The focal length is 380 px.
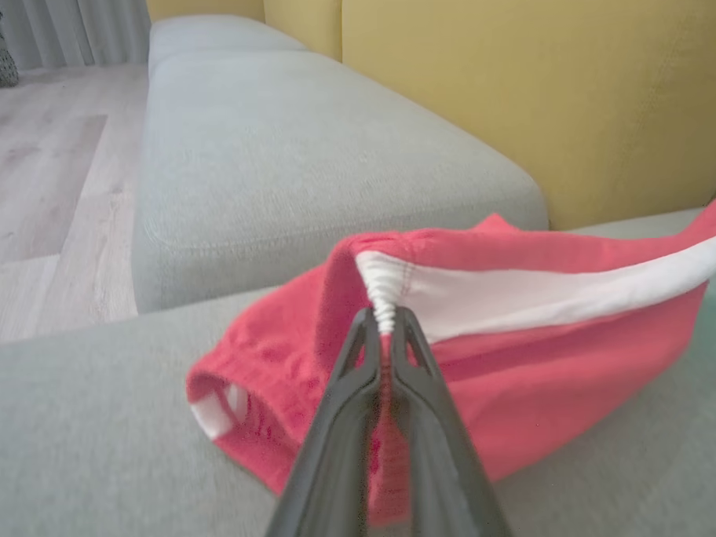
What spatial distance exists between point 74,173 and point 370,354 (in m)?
1.625

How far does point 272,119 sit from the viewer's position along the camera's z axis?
0.632 meters

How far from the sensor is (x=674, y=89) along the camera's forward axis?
448 mm

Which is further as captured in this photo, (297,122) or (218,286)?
(297,122)

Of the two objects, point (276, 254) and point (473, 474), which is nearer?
point (473, 474)

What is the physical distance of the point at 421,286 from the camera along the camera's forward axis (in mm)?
121

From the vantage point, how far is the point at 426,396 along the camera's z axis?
7.3 cm

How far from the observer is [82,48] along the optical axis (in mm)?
2819

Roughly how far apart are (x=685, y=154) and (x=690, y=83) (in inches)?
4.47

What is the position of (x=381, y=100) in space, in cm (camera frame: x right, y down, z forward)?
(4.9, -33.6, 78.2)

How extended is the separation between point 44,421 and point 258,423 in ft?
0.399

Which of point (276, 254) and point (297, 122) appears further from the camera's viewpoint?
point (297, 122)

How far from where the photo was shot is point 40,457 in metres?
0.183

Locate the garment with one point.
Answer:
(556, 380)

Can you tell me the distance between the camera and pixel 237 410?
0.179m

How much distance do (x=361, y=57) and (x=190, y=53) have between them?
1.698 ft

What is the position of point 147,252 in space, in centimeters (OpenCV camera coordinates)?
(-22.7, -1.7, 42.8)

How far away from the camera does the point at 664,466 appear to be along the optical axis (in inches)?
6.52
